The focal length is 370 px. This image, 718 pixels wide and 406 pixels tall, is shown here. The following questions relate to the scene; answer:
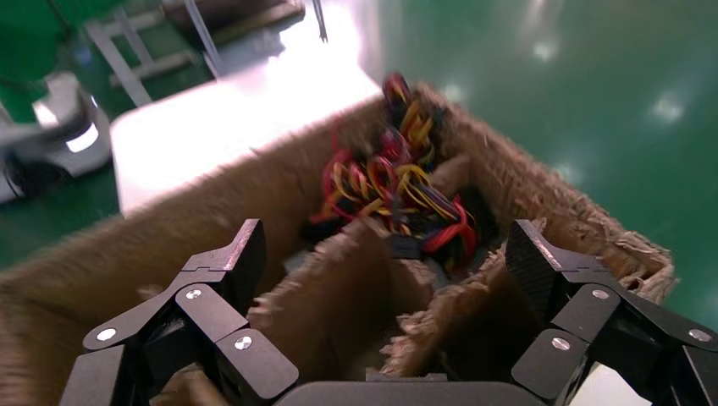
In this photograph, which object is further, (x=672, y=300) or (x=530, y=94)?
(x=530, y=94)

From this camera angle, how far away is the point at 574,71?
76.08 inches

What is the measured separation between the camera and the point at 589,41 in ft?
6.81

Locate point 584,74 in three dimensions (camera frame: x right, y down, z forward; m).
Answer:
(1.156, -0.687, 1.900)

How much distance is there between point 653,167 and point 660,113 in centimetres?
38.4

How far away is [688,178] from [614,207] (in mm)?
344

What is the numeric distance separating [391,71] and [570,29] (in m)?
1.10

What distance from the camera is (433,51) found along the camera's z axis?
7.278ft

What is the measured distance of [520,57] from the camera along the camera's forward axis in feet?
6.78

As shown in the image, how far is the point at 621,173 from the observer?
1467mm

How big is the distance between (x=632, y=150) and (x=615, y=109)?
0.917ft

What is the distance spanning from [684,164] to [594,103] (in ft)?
1.54

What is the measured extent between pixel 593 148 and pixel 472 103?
1.924 feet

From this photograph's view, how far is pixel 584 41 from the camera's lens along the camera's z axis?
2.08 metres

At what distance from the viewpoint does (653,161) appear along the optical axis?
4.897 ft

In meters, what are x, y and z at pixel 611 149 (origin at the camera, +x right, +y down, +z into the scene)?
(1.066, -0.247, 1.562)

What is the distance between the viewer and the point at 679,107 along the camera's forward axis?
5.504 feet

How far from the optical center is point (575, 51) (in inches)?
80.08

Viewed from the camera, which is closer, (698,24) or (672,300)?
(672,300)

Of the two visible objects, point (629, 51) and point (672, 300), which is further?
point (629, 51)

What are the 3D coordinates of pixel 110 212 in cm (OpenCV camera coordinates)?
(-119.4, 2.7, 174.1)
